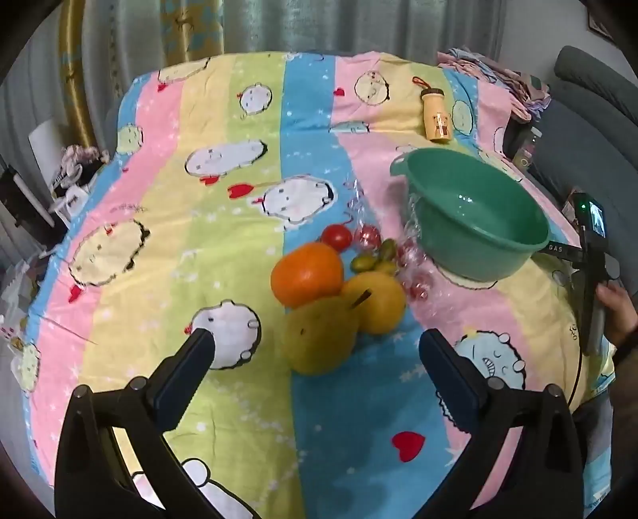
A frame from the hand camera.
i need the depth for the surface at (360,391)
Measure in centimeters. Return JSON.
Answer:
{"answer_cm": 17.1}
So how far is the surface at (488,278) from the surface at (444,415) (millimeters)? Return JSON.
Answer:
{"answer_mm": 151}
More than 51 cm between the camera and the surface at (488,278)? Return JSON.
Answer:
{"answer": false}
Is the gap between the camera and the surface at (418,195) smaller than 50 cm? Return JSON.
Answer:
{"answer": true}
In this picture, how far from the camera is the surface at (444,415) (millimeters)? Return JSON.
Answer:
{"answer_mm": 152}
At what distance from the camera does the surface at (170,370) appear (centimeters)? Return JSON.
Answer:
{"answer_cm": 7.0}
